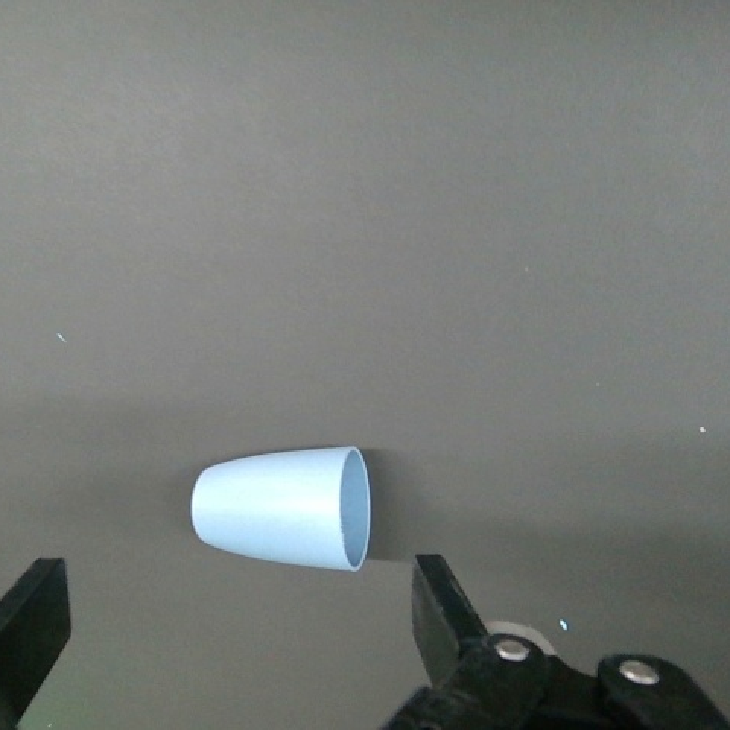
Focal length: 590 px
<question>distance camera the cup
In centimetres, please.</question>
<answer>roughly 35.5 centimeters</answer>
<question>Which side would I find the cup on relative to my fingers, left or right?</question>
<answer>right</answer>
